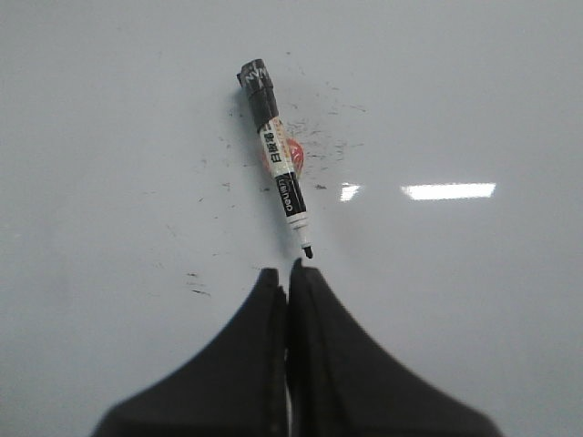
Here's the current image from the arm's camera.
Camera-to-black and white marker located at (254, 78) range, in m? ~0.299 metres
